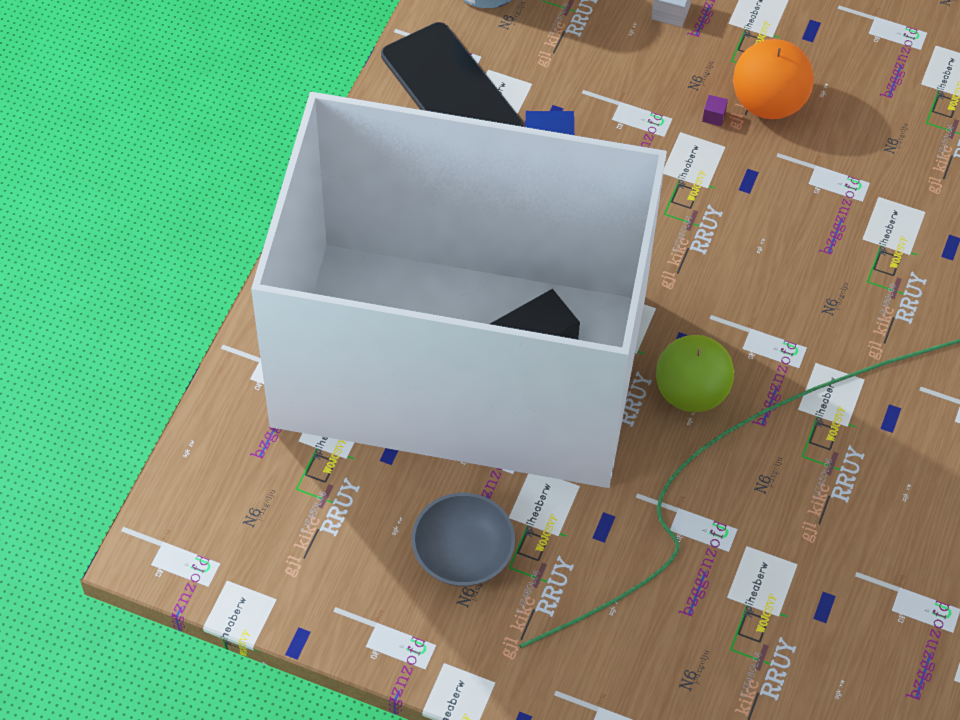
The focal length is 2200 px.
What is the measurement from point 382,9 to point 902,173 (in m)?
1.164

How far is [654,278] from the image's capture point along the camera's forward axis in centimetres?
200.5

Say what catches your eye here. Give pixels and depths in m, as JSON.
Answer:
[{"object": "phone", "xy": [446, 76], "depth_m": 2.112}, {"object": "bowl", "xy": [463, 539], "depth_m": 1.860}]

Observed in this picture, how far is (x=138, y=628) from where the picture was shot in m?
2.567

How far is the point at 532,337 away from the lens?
5.613 ft

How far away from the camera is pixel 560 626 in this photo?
182.0 centimetres

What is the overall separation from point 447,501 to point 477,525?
0.033 meters

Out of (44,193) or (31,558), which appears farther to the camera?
(44,193)

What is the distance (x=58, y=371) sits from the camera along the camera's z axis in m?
2.746

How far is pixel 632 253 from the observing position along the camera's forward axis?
1931 mm

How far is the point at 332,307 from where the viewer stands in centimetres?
173.0

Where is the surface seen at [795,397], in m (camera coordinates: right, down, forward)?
(0.278, 0.033, 1.938)

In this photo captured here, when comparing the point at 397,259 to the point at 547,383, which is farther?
the point at 397,259

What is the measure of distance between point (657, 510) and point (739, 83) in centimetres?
44.1

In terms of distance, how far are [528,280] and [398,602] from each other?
13.34 inches

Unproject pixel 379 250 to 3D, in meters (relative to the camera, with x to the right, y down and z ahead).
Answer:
(-0.092, -0.100, 2.005)

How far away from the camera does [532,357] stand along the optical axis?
5.693 feet

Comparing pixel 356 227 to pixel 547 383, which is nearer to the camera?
pixel 547 383
